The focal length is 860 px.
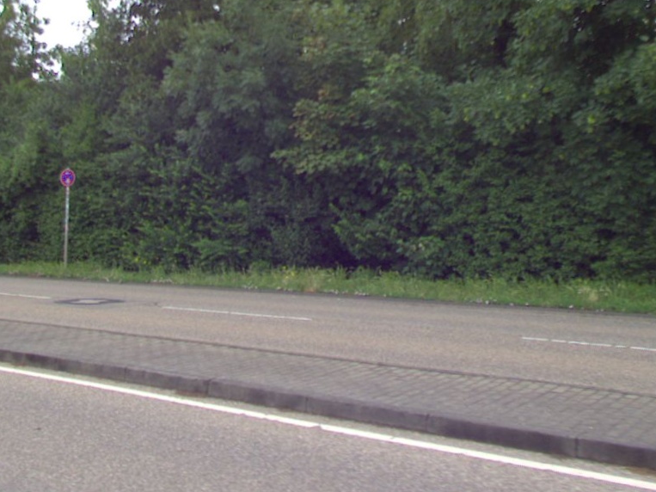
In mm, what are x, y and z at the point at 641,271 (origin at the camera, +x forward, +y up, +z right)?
(15196, -387, 5176)

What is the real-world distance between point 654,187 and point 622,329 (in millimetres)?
4200

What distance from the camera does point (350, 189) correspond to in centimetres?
1806

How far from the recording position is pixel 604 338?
10.9 meters

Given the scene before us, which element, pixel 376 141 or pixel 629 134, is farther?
pixel 376 141

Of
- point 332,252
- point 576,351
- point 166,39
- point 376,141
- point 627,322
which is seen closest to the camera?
point 576,351

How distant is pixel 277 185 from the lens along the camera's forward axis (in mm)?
19248

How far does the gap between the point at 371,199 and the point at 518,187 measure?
3.29 metres

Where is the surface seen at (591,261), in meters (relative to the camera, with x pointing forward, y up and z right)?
(15.55, -0.23, 4.47)

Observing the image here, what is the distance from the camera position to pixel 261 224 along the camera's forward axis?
19073mm

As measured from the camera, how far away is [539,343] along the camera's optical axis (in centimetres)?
1039

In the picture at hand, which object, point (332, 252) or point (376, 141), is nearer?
point (376, 141)

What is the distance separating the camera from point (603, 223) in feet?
51.0

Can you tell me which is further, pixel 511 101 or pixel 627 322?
pixel 511 101

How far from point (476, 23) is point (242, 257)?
6995 millimetres

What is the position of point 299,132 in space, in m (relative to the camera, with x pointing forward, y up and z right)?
(18.17, 2.33, -0.63)

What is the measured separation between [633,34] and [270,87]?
7.29 m

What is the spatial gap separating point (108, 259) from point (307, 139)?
711cm

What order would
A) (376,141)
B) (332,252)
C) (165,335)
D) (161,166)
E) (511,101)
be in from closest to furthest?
(165,335)
(511,101)
(376,141)
(332,252)
(161,166)

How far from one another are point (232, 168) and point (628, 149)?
8.27 m

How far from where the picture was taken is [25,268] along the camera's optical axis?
23256 millimetres

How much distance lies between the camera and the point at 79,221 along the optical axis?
72.1ft

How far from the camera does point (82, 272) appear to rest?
69.4 feet
